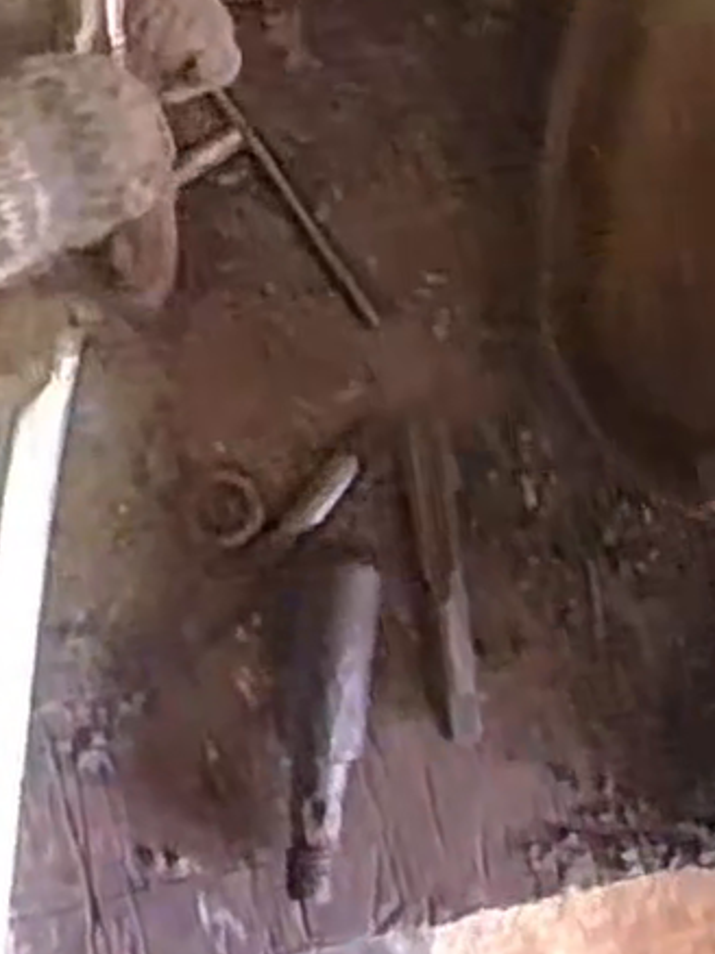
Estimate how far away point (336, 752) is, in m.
0.448
